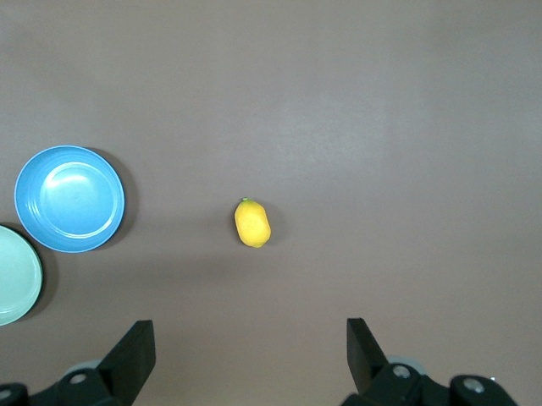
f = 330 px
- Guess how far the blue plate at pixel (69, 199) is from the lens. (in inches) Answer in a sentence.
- The range from the camera to the blue plate at pixel (69, 199) is 24.0 in.
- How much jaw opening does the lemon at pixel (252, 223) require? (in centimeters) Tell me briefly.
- Width-wise, the lemon at pixel (252, 223) comes in at 5.8 cm.
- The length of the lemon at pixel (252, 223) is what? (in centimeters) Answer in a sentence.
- In real life, the lemon at pixel (252, 223) is about 9.2 cm long.
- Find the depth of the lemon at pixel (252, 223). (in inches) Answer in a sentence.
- From the viewpoint of this photo, the lemon at pixel (252, 223) is 22.3 in away.
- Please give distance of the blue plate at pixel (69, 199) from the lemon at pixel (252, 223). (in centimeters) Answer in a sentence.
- The direct distance between the blue plate at pixel (69, 199) and the lemon at pixel (252, 223) works out to 35.2 cm.
